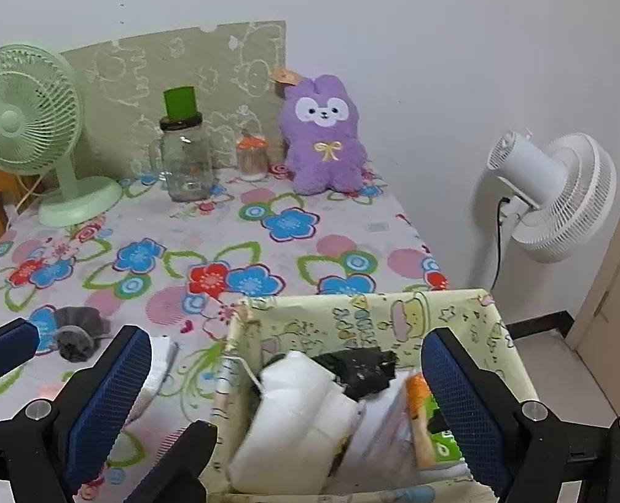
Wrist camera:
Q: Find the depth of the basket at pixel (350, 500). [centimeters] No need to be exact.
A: about 15 centimeters
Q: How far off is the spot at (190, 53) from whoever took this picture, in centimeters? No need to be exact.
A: about 59 centimeters
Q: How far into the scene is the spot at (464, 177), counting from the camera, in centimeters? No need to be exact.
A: about 81 centimeters
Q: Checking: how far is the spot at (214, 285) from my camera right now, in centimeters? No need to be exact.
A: about 43 centimeters
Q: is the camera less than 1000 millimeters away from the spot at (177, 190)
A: yes
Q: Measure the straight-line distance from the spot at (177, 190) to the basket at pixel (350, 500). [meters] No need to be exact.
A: about 0.55 meters
